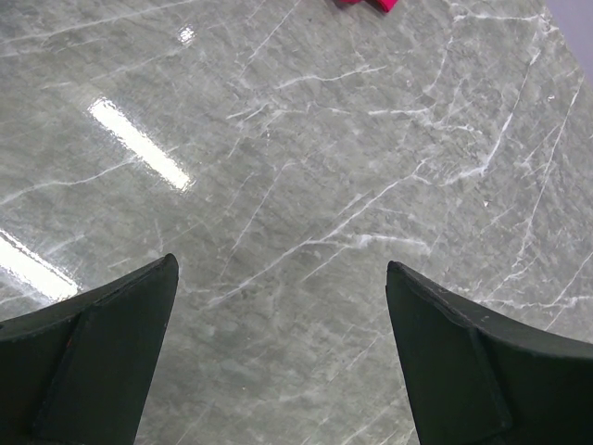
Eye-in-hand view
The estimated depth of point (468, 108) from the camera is 43.3 centimeters.
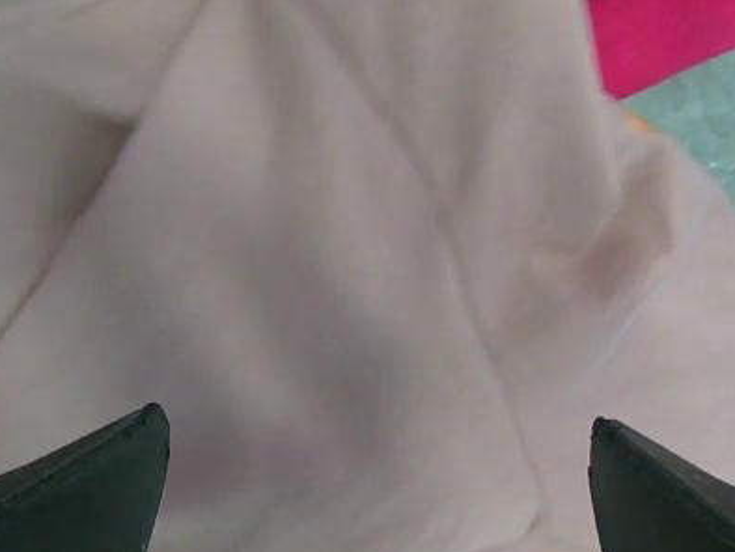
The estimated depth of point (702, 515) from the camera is 8.9 centimeters.
